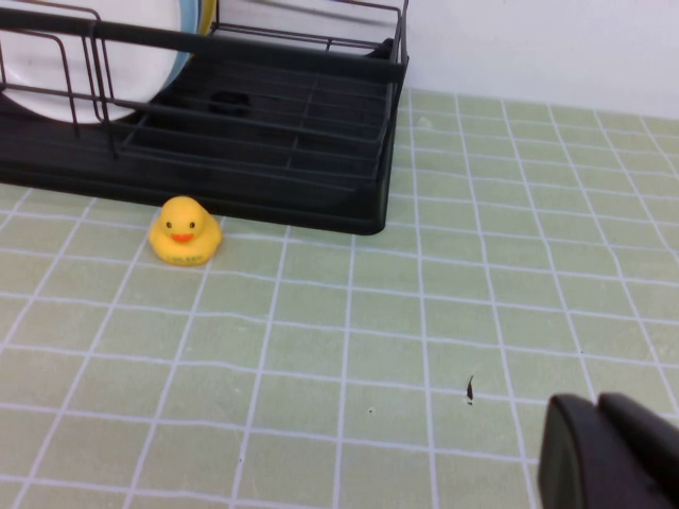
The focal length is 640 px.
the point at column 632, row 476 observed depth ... 9 centimetres
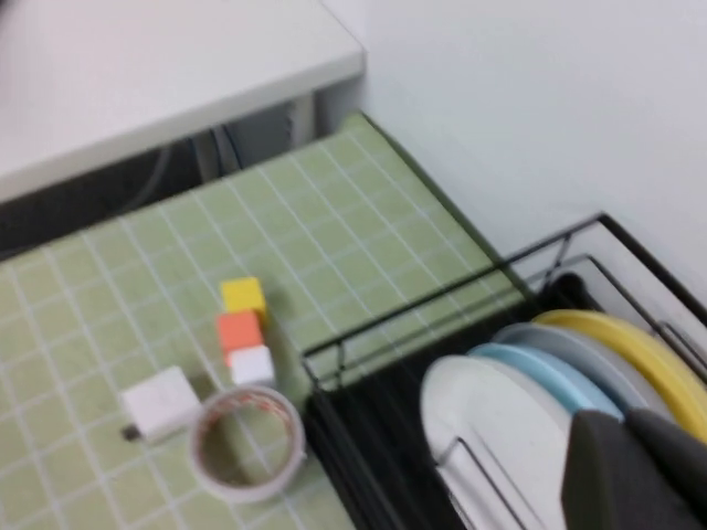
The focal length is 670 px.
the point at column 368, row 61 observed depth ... 82 centimetres
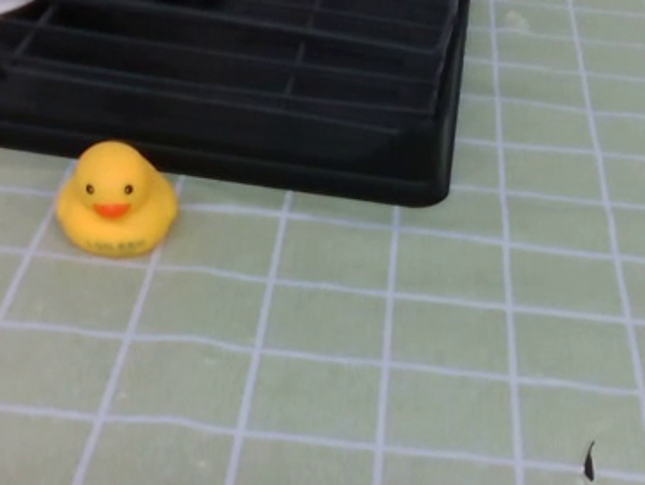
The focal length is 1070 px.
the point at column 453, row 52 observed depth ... 51 centimetres
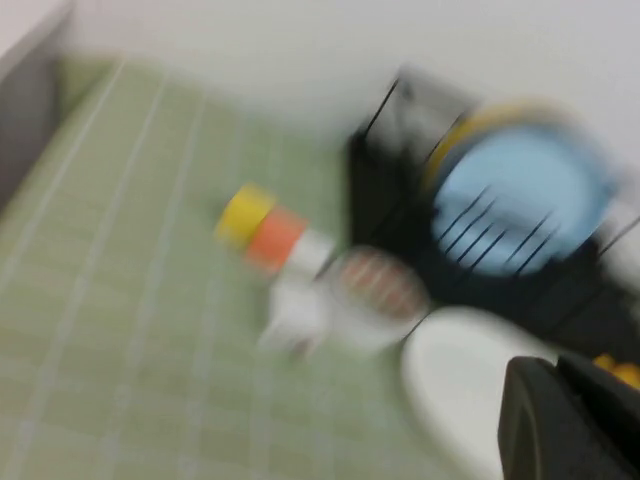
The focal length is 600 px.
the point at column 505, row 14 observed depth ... 71 centimetres
